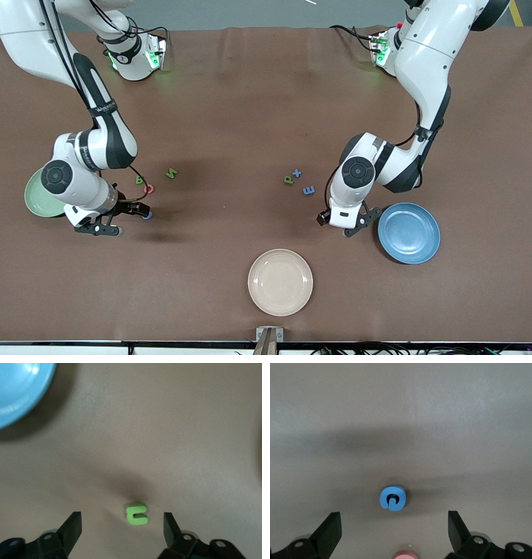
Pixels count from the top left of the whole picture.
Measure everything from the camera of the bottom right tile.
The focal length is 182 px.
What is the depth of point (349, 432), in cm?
21.6
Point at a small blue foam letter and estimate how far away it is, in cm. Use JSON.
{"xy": [392, 498], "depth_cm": 21.5}
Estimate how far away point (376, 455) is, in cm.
21.9
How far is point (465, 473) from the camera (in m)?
0.218
